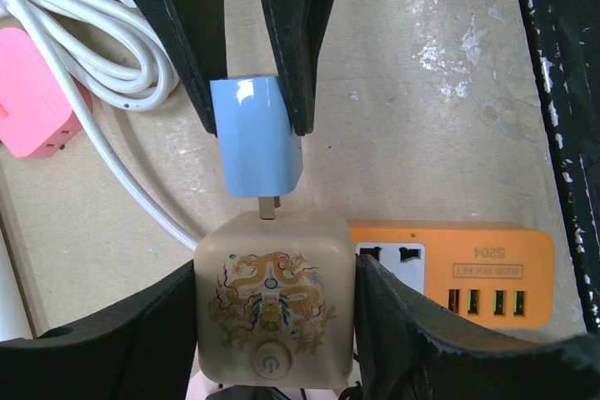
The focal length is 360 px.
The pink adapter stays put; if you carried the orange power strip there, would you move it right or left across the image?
left
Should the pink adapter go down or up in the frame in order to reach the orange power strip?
down
